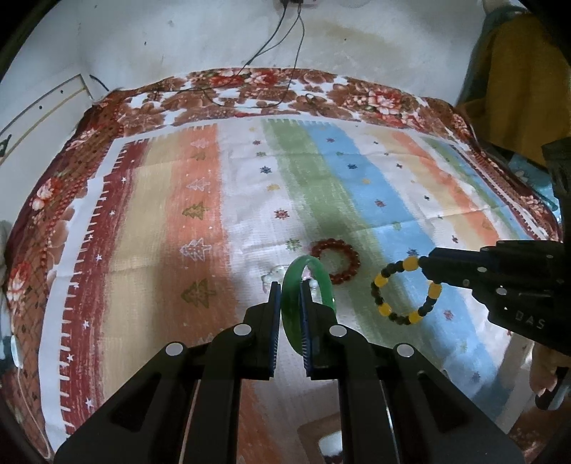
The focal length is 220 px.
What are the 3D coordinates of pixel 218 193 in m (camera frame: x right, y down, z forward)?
(-0.117, -0.070, 0.345)

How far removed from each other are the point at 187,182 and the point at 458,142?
1209mm

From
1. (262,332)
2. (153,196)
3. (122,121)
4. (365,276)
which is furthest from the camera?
(122,121)

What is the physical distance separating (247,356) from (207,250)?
230 mm

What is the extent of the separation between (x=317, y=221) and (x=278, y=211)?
0.061 metres

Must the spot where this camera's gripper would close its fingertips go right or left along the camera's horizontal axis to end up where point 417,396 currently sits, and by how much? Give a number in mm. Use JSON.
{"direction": "right", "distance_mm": 38}

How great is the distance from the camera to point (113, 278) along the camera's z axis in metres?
0.224

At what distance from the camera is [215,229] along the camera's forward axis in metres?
0.301

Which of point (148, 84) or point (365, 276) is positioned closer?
point (365, 276)

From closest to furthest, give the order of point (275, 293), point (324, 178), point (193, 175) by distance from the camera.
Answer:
point (275, 293) < point (193, 175) < point (324, 178)

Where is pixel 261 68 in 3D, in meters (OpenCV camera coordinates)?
(-0.118, -0.721, 0.738)

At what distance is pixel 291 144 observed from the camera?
0.476 m

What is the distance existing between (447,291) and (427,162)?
1.480ft

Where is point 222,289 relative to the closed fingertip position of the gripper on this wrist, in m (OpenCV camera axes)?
(-0.078, 0.029, 0.116)

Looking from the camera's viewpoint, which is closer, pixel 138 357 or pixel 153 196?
pixel 138 357

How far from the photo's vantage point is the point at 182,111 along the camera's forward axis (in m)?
0.547

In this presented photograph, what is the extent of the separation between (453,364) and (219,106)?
32.65 inches

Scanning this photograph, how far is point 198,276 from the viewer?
9.89 inches

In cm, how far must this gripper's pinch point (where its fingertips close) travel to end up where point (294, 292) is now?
1.4

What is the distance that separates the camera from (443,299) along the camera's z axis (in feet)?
0.877

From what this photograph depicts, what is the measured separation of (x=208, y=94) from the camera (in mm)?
609

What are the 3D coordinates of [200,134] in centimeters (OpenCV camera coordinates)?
(-21.9, -25.2, 46.9)

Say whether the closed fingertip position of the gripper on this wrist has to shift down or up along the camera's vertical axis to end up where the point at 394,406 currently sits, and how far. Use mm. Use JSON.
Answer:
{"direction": "down", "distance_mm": 21}

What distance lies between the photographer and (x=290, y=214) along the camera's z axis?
339mm

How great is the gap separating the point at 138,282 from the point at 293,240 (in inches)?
8.78

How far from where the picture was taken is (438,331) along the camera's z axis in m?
0.233

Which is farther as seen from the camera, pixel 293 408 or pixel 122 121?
pixel 122 121
